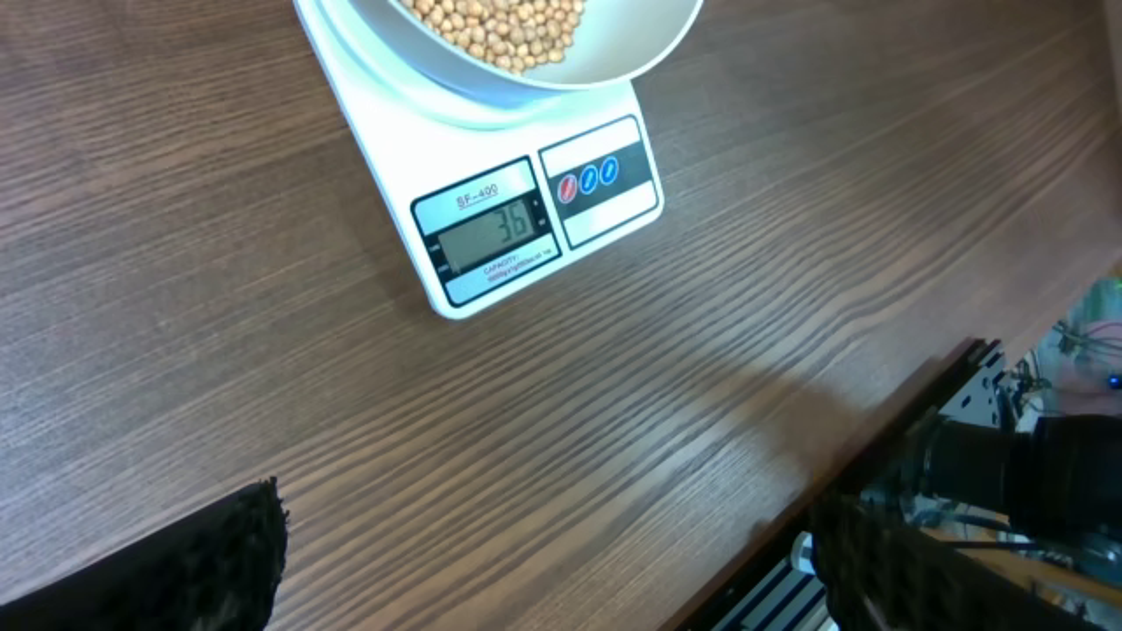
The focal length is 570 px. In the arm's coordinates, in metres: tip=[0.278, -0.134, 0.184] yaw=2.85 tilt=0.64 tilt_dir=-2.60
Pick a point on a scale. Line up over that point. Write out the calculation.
Scale: at (516, 184)
Going straight down, the gripper lands at: (374, 387)
Offset right in the picture ≈ 0.063 m
Offset up in the picture ≈ 0.100 m
Picture right, in the arm's axes = (cos(yaw), sin(yaw)) = (cos(2.85), sin(2.85)) = (-0.958, 0.287)
Picture up, in the arm's axes = (-sin(yaw), cos(yaw)) = (-0.287, -0.958)
Move = offset right * picture right + offset up * picture up = 0.063 * (-0.958, 0.287) + 0.100 * (-0.287, -0.958) = (-0.089, -0.078) m
Goal = tip + move = (0.278, -0.134) + (-0.089, -0.078) = (0.189, -0.212) m
Length of the move = sqrt((-0.089)^2 + (-0.078)^2) = 0.118 m
Lined up before the move (within 0.02 m)? 0.118 >= 0.02, so no
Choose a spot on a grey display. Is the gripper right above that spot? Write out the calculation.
Grey display: at (500, 228)
Going straight down, the gripper lands at: (374, 387)
Offset right in the picture ≈ 0.056 m
Offset up in the picture ≈ 0.078 m
Picture right, in the arm's axes = (cos(yaw), sin(yaw)) = (cos(2.85), sin(2.85)) = (-0.958, 0.287)
Picture up, in the arm's axes = (-sin(yaw), cos(yaw)) = (-0.287, -0.958)
Move = offset right * picture right + offset up * picture up = 0.056 * (-0.958, 0.287) + 0.078 * (-0.287, -0.958) = (-0.076, -0.059) m
Goal = tip + move = (0.278, -0.134) + (-0.076, -0.059) = (0.202, -0.193) m
Length of the move = sqrt((-0.076)^2 + (-0.059)^2) = 0.096 m
Lined up (within 0.02 m)? 0.096 >= 0.02, so no
